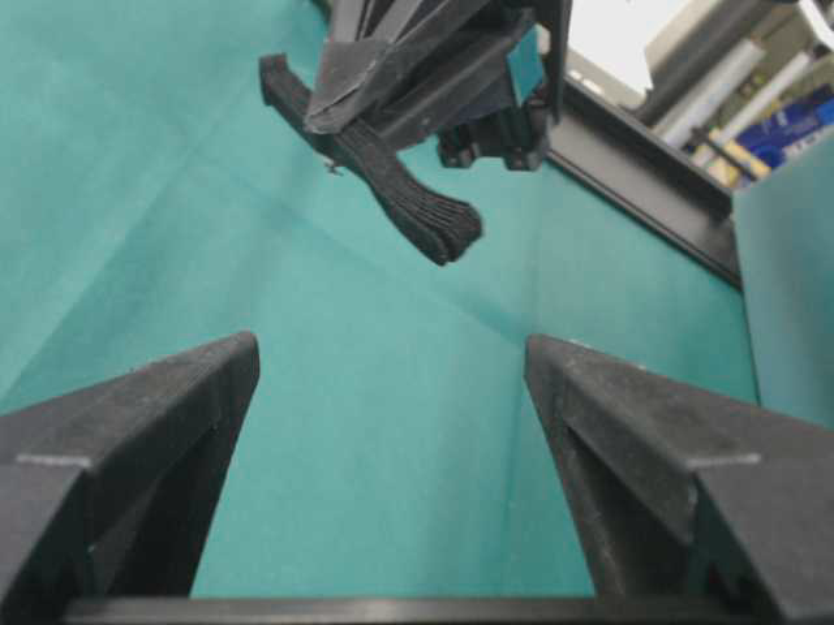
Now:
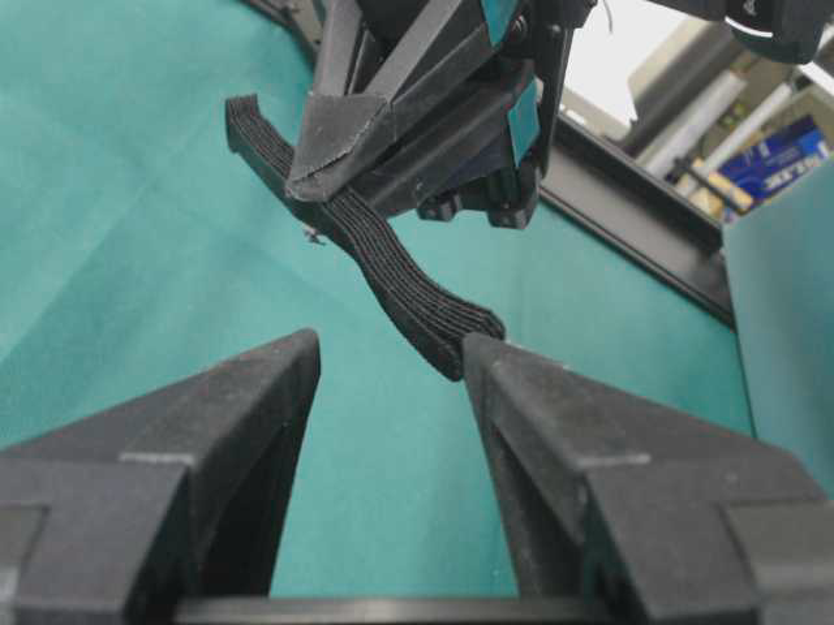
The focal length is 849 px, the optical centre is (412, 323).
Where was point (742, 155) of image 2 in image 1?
[759, 124]
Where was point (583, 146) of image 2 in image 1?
[598, 115]
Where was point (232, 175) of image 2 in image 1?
[268, 141]
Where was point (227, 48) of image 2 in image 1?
[260, 20]
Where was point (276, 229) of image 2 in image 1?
[309, 192]
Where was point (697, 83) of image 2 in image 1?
[716, 52]
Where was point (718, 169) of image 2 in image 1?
[735, 139]
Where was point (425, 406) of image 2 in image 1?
[447, 356]
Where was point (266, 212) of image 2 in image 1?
[299, 176]
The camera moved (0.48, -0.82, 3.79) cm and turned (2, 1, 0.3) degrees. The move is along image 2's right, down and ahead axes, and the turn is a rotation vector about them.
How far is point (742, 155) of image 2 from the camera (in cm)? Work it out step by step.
Same point in image 1: (759, 124)
Lens distortion: small
Without the rotation = (759, 124) rotated by (-2, -1, -0.3) degrees = (738, 155)
Disparity in x = 738 - 742 = -4 px, too small to triangulate
Depth by eye ≈ 256.5 cm
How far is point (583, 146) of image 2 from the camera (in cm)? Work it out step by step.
Same point in image 1: (598, 115)
Lens distortion: small
Without the rotation = (598, 115) rotated by (-2, -1, -0.3) degrees = (580, 146)
Disparity in x = 580 - 583 = -3 px, too small to triangulate
Depth by eye ≈ 83.4 cm
